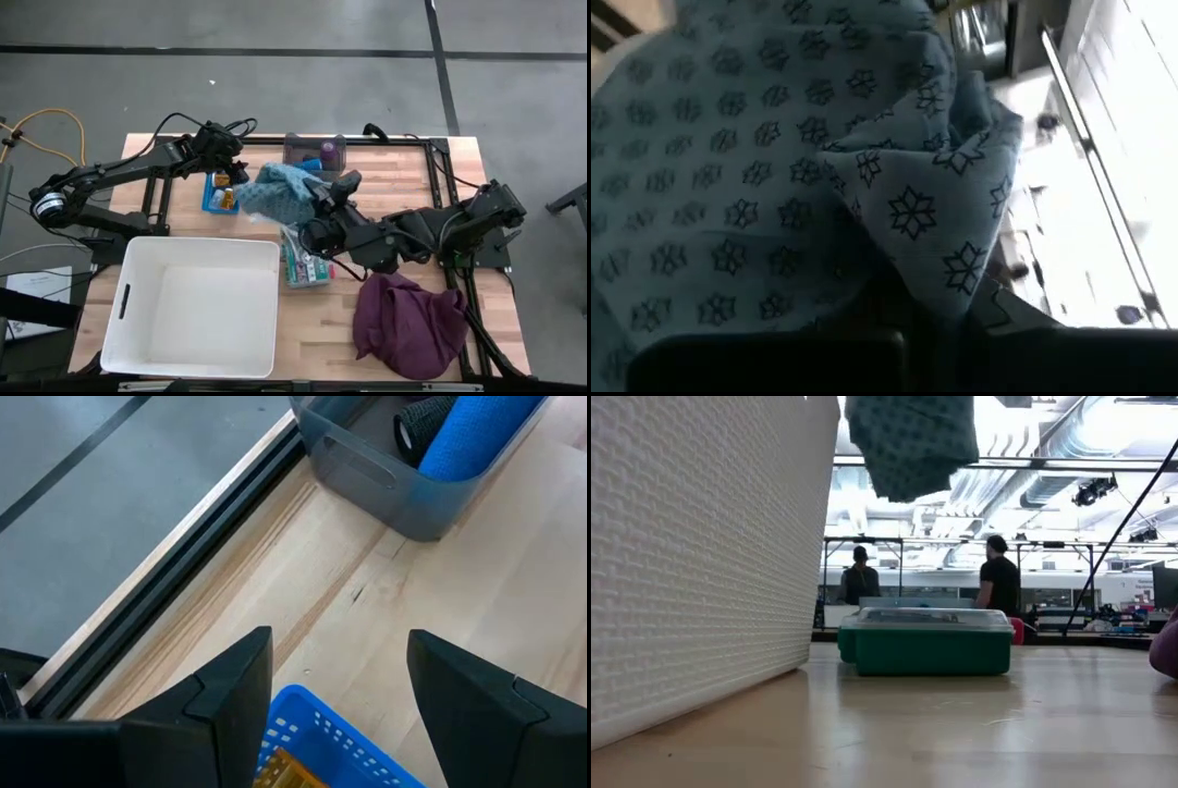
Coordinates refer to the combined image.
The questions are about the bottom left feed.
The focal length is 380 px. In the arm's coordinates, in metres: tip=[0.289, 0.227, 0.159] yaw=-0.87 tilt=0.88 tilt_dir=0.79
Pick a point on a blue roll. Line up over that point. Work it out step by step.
Blue roll: pixel (477, 422)
Spot straight below the gripper: (346, 714)
Gap right in the picture ~ 0.092 m
Gap up in the picture ~ 0.167 m
Picture right, in the arm's axes = (cos(yaw), sin(yaw)) = (cos(-0.87), sin(-0.87)) = (0.645, -0.764)
Picture up, in the arm's axes = (-sin(yaw), cos(yaw)) = (0.764, 0.645)
Move = gap right * picture right + gap up * picture up = 0.092 * (0.645, -0.764) + 0.167 * (0.764, 0.645) = (0.187, 0.037) m
Goal = tip + move = (0.289, 0.227) + (0.187, 0.037) = (0.476, 0.264) m
Length of the move = sqrt(0.187**2 + 0.037**2) = 0.191 m
Lined up already (within 0.02 m)? 0.191 >= 0.02, so no
